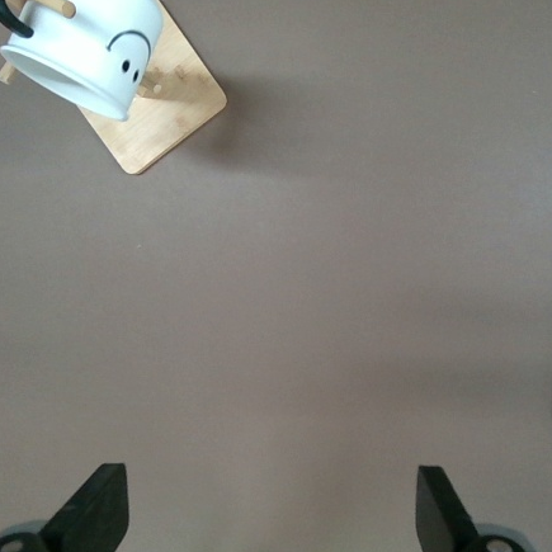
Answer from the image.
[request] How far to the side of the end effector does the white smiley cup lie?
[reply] Probably 138 millimeters to the left.
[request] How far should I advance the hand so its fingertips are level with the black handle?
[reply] Approx. 173 millimeters.
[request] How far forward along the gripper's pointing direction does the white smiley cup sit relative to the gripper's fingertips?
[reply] That'd be 192 millimeters.
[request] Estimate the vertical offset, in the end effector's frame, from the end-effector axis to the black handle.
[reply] You need 229 millimeters up.
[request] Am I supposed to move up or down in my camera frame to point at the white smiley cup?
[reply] Up from the camera's view.
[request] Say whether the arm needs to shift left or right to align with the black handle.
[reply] Should be left.
